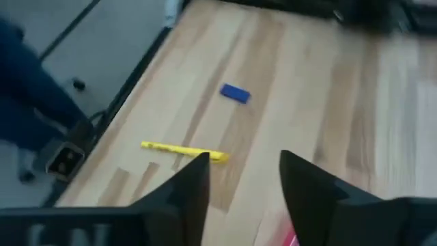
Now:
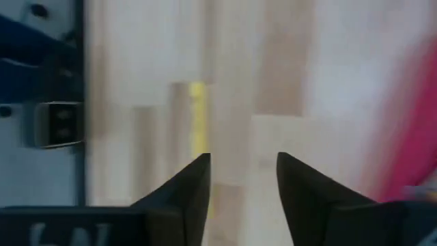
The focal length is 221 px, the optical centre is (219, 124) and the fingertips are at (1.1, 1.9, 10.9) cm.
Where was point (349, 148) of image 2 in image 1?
out of view
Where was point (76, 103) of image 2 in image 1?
[82, 153]
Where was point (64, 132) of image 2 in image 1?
[62, 167]
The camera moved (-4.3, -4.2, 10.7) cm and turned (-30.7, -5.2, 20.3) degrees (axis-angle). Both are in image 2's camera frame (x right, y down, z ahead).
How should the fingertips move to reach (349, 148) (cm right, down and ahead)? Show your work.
Same point in image 1: out of view, so can't triangulate
Depth by eye ≈ 20.3 cm
Right of the camera ≈ 12.1 cm
Down from the camera ≈ 2.3 cm
From the fingertips = (right, down, depth) − fingertips = (12.1, 2.3, 20.3) − (1.1, 1.9, 10.9) = (11.0, 0.4, 9.4) cm
If I closed now, would that point be between the fingertips? no
